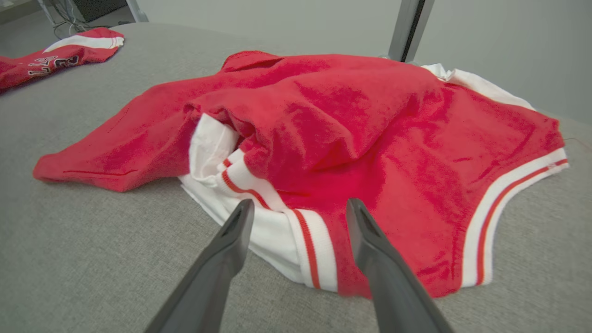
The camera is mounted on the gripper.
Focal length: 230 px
Operator: Camera distance of the spot at x=179, y=36? Reply in plain English.
Robot: In this image, the depth of the spot at x=179, y=36 is roughly 36.9 centimeters.
Operator: From this vantage point, how far off is the spot at x=400, y=101? Reply in plain English.
Robot: In this image, the depth of the spot at x=400, y=101 is roughly 16.5 centimeters.
Operator: What is the distance between the camera and the spot at x=167, y=100? Reply in plain English.
Robot: In camera coordinates, the spot at x=167, y=100 has a depth of 19.7 centimeters.
Operator: As seen in the photo, which lies farther from the camera: the spot at x=459, y=183 or the spot at x=176, y=59? Reply in plain English.
Robot: Of the spot at x=459, y=183 and the spot at x=176, y=59, the one sitting further away is the spot at x=176, y=59.
Operator: Please determine how far apart the spot at x=176, y=59 and the spot at x=535, y=119 are. Reply in plain English.
Robot: The distance of the spot at x=176, y=59 from the spot at x=535, y=119 is about 39.7 centimeters.
Operator: If you measured straight from the spot at x=400, y=101 to the spot at x=433, y=118 with a ruler, what would you get? Reply in plain English.
Robot: Straight-line distance, the spot at x=400, y=101 to the spot at x=433, y=118: 5.0 centimeters.
